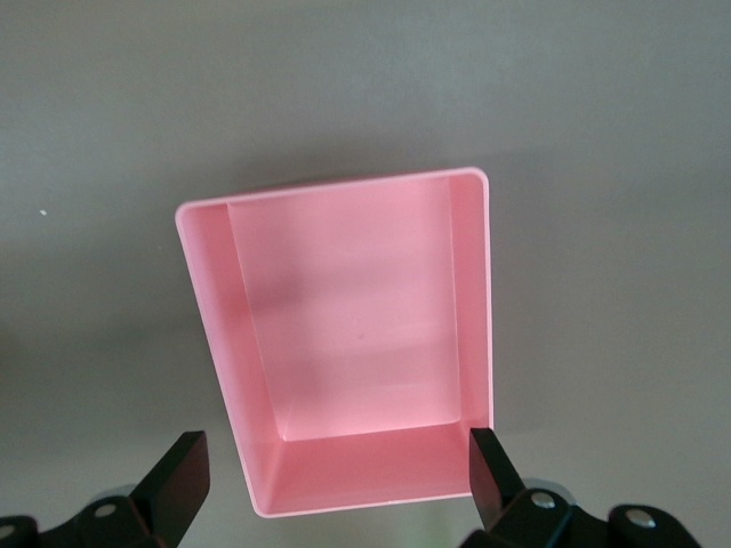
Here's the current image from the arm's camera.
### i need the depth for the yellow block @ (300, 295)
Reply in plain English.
The camera can't see the yellow block from here.

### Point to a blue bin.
I don't see any blue bin in this image.

